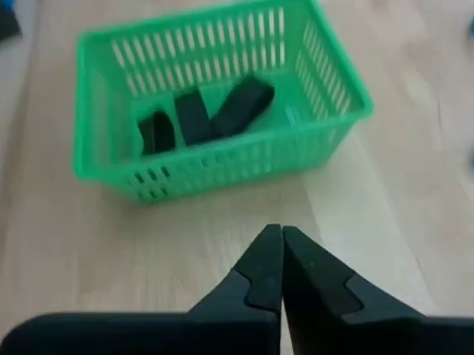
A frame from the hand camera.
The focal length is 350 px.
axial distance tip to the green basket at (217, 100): 16.3 cm
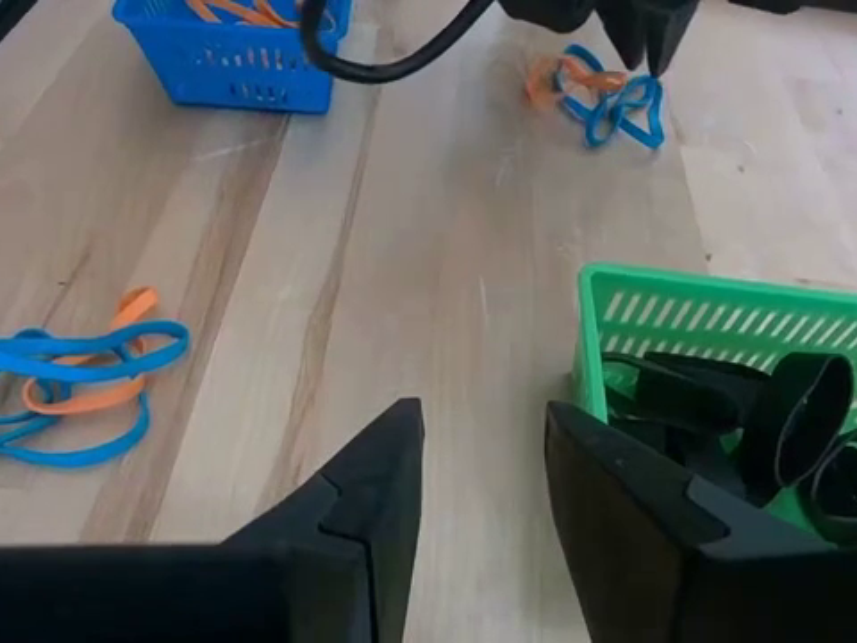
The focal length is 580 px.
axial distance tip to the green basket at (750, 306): 11.9 cm
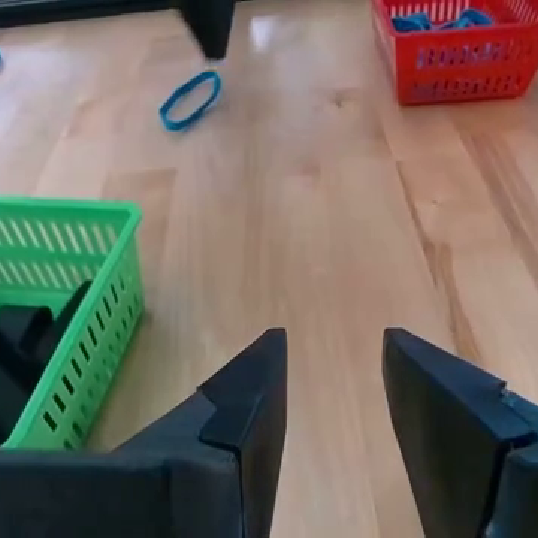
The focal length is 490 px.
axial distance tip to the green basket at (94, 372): 6.9 cm
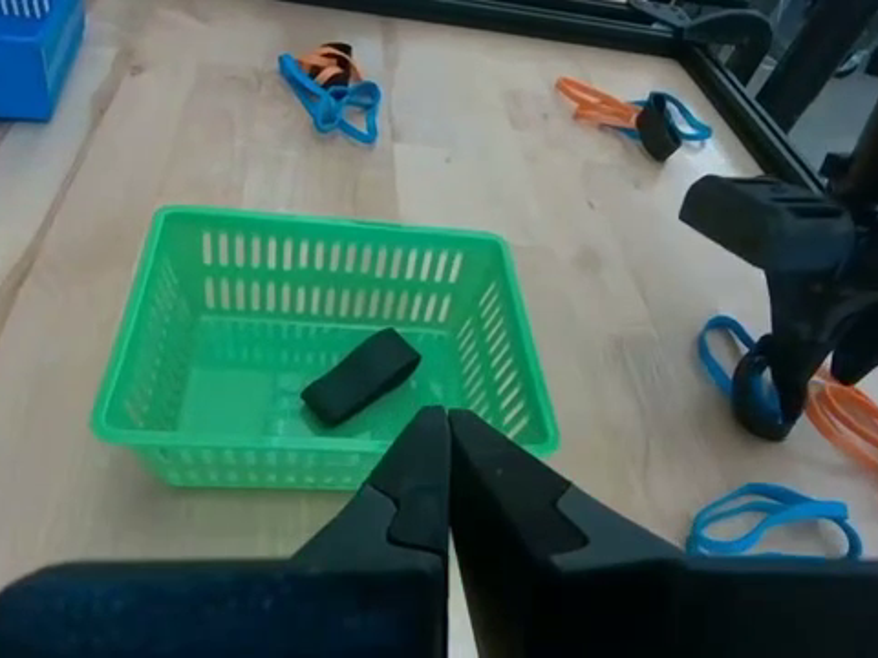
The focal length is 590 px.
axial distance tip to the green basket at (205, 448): 6.2 cm
